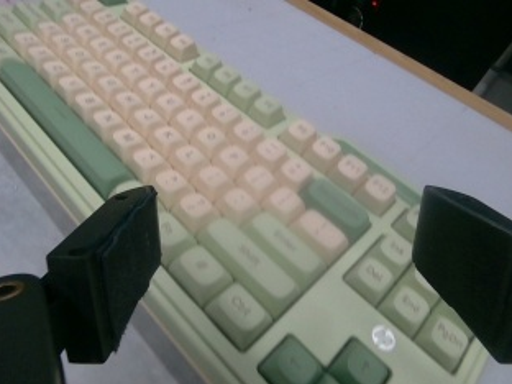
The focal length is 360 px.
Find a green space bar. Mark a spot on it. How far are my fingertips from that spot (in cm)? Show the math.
Where the fingertips would meet: at (286, 217), depth ≈ 11.2 cm
Green space bar: at (91, 156), depth ≈ 17.5 cm
Forward = object depth − fingertip depth = 17.5 − 11.2 = 6.3 cm
Right of the fingertips ≈ -9.1 cm
Down from the fingertips ≈ -2.6 cm
Straight-line distance = √(forward² + right² + down²) = √(6.3² + (-9.1)² + (-2.6)²) = 11.4 cm
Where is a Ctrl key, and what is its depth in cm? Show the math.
Location: (238, 315)
Edge pixels: (220, 295), (257, 335)
Span in the image = √((257 − 220)² + (335 − 295)²) = 54 px
True span ≈ 2.1 cm
Distance = focal length × true span / span in the image = 360 × 2.1 / 54 = 14.0 cm
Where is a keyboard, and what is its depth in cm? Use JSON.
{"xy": [291, 301], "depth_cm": 15.0}
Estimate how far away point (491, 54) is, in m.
1.37
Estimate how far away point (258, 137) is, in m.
0.20
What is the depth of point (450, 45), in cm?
146.7
